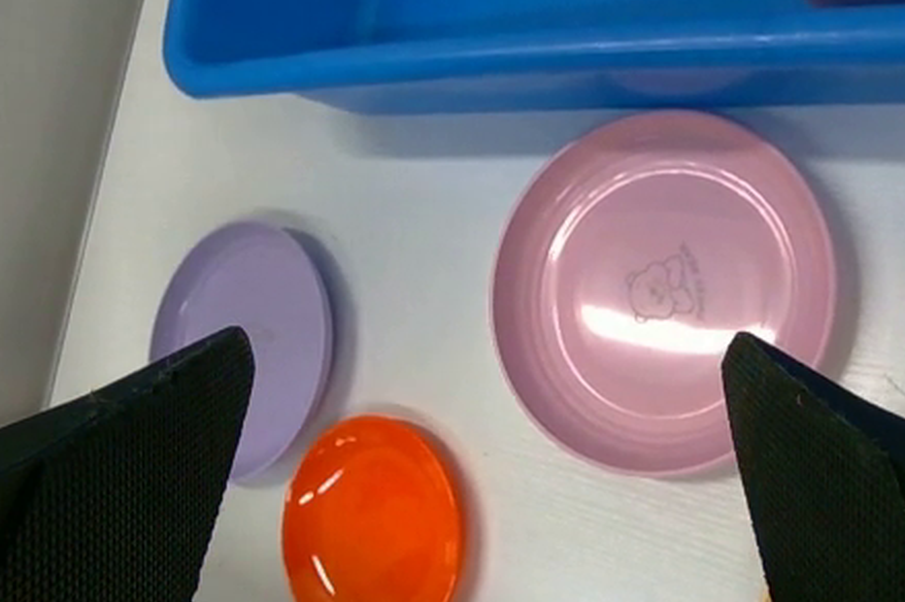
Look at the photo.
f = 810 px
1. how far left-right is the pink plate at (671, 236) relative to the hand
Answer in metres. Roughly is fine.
right: 0.09 m
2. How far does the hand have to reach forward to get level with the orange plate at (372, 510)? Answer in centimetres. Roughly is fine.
12 cm
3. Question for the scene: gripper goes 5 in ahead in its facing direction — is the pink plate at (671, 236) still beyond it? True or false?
true
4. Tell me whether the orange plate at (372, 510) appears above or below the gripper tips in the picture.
below
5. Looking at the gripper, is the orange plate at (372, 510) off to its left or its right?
left
